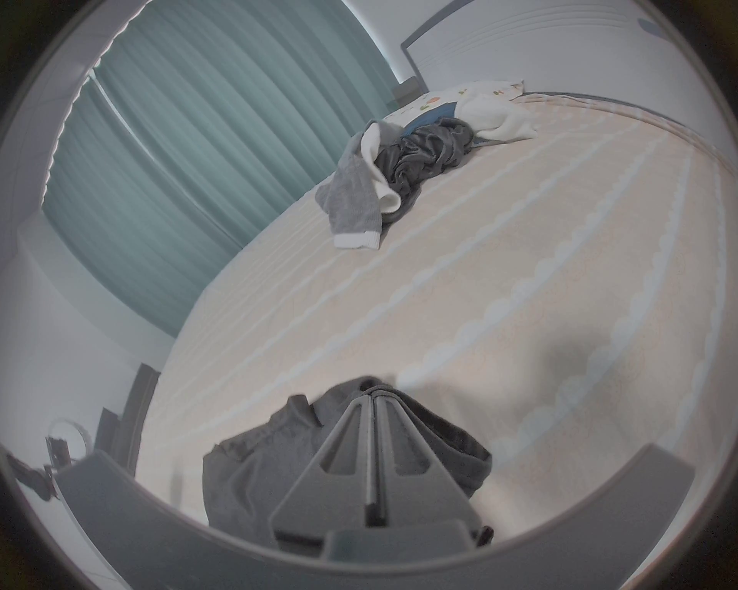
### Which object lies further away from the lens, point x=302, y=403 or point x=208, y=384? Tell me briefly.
I think point x=208, y=384.

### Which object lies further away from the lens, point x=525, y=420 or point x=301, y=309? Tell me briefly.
I think point x=301, y=309.

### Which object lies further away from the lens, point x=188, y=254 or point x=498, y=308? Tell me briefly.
I think point x=188, y=254.

